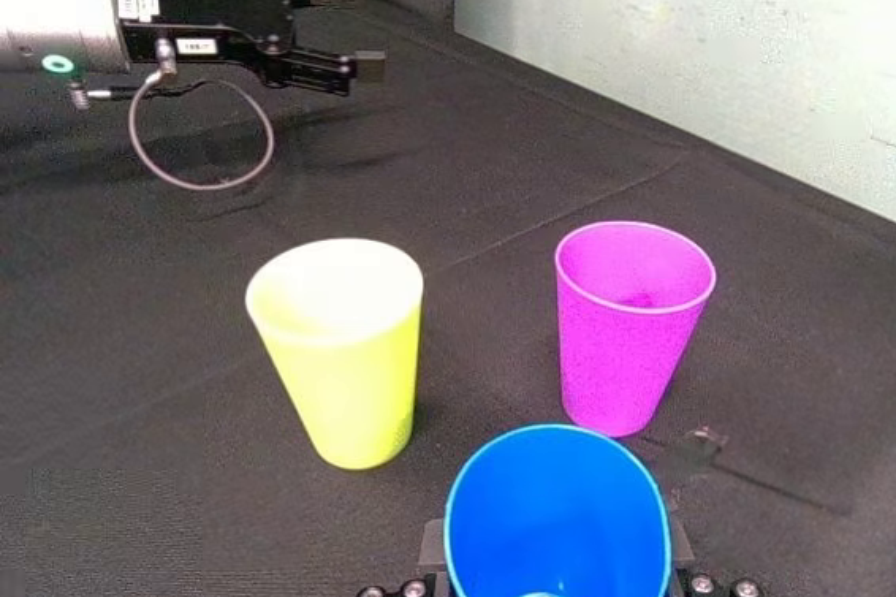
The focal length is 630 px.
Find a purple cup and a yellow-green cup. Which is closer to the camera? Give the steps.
Purple cup: pixel (632, 327), depth: about 23.4 cm
Yellow-green cup: pixel (336, 350), depth: about 20.8 cm
Depths: 20.8 < 23.4
Answer: yellow-green cup
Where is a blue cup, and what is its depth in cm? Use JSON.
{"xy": [554, 550], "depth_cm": 19.6}
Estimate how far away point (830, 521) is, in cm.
26.0
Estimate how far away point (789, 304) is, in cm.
37.0
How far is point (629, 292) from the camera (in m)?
0.292
